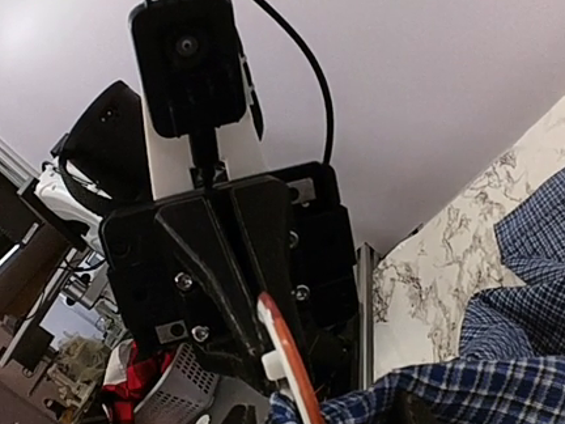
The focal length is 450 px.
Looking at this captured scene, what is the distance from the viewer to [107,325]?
351.0cm

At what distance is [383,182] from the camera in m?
0.61

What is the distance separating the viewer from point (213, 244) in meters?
0.14

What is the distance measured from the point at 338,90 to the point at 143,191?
15.13 inches

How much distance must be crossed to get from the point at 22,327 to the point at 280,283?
355.2cm

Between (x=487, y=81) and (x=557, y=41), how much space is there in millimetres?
114

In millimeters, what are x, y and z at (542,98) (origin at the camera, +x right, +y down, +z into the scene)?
(338, -147, 508)

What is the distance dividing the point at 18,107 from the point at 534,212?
736 millimetres

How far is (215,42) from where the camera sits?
0.14 m

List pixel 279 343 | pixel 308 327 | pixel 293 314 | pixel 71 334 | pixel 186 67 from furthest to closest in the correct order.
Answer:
pixel 71 334 > pixel 308 327 > pixel 186 67 > pixel 293 314 > pixel 279 343

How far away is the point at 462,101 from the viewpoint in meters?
0.53

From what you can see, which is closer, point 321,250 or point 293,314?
point 293,314

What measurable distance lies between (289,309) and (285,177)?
0.09 metres

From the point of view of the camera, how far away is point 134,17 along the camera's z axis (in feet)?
0.43

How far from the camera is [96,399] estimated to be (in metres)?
2.78

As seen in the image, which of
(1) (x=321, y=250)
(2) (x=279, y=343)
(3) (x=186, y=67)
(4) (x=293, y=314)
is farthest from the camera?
(1) (x=321, y=250)

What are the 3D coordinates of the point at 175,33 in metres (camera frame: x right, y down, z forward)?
(-0.036, -0.058, 0.139)

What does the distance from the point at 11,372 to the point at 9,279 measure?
1766 mm

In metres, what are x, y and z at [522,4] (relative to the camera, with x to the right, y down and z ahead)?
(0.296, -0.258, 0.465)

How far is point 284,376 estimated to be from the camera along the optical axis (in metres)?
0.09

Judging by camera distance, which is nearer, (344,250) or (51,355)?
(344,250)

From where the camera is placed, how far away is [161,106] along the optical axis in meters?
0.15

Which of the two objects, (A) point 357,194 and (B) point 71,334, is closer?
(A) point 357,194
